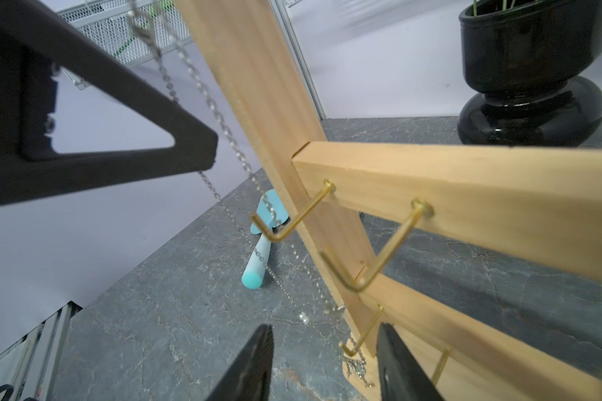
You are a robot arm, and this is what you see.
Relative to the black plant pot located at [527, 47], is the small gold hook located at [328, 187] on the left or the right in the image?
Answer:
Left
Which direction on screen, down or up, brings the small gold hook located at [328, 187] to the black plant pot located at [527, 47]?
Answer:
Up
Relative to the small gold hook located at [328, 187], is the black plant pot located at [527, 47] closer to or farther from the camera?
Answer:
Farther
